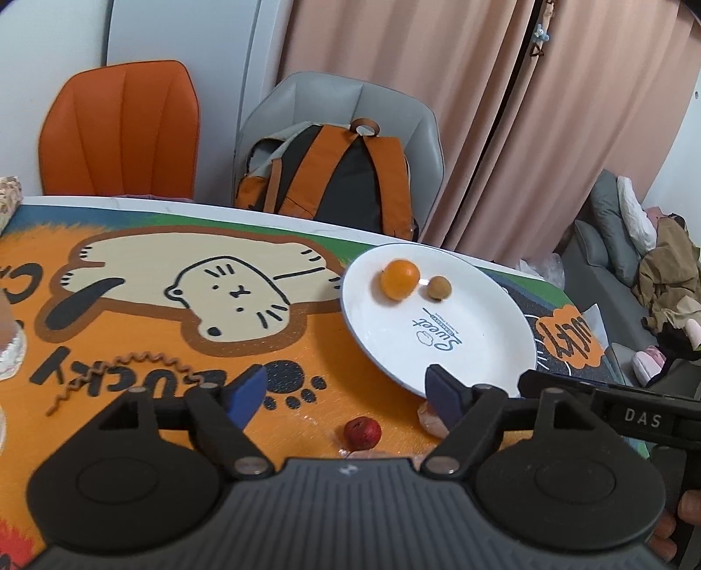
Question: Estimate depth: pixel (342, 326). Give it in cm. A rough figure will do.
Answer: about 31 centimetres

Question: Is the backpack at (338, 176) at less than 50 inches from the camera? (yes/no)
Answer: yes

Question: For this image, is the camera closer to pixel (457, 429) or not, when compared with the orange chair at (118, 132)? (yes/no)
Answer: yes

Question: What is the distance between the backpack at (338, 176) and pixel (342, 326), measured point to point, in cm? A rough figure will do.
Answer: about 41 centimetres

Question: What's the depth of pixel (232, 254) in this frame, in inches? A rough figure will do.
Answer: about 13 inches

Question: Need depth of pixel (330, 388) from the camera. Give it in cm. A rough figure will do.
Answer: about 25 centimetres

